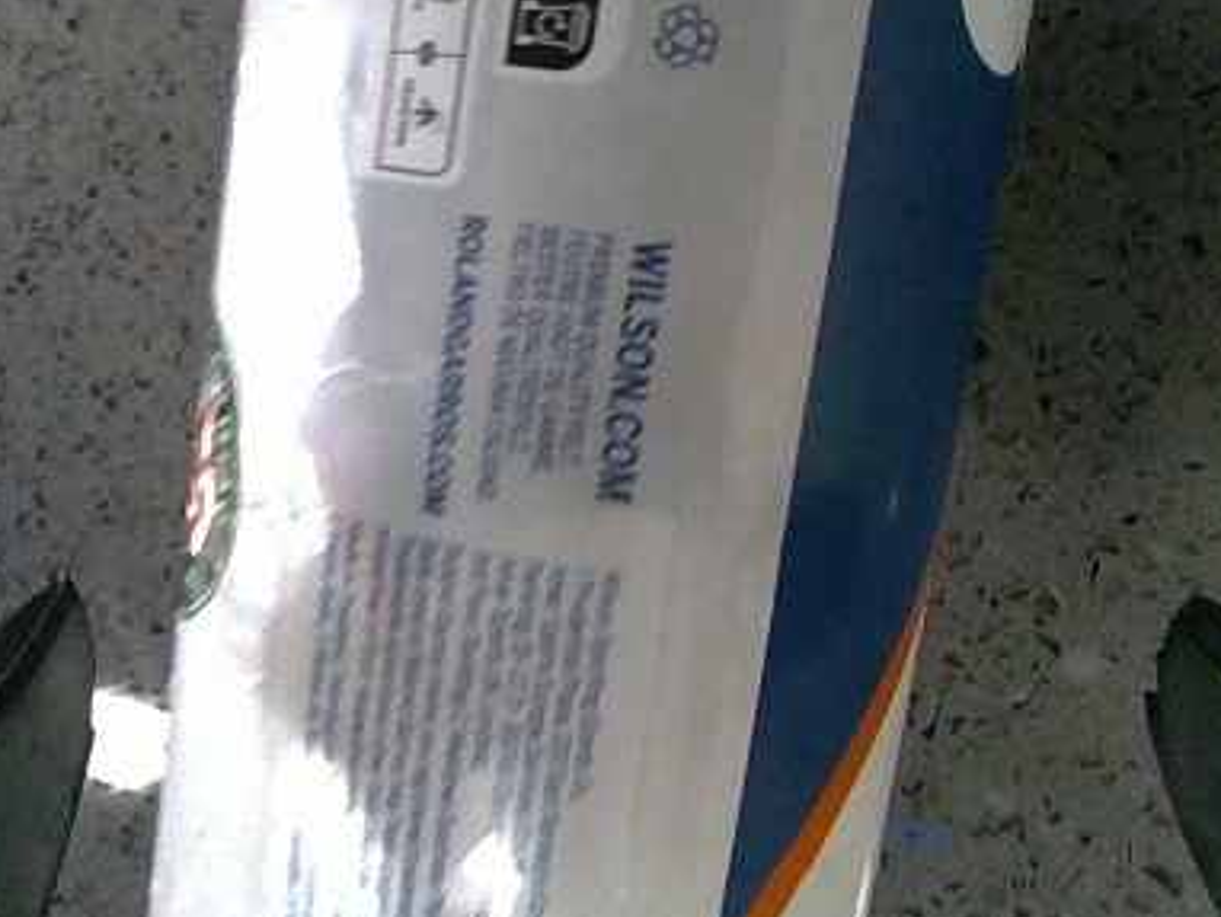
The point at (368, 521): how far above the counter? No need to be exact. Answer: 71 millimetres
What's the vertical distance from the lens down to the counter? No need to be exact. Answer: 160 millimetres
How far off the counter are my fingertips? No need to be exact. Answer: 65 millimetres
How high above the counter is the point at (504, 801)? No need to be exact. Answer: 69 millimetres
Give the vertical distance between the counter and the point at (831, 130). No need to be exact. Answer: 62 millimetres
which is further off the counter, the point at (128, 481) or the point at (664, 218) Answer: the point at (664, 218)
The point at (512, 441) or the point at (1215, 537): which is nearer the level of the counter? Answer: the point at (1215, 537)
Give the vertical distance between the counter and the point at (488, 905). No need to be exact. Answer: 69 millimetres
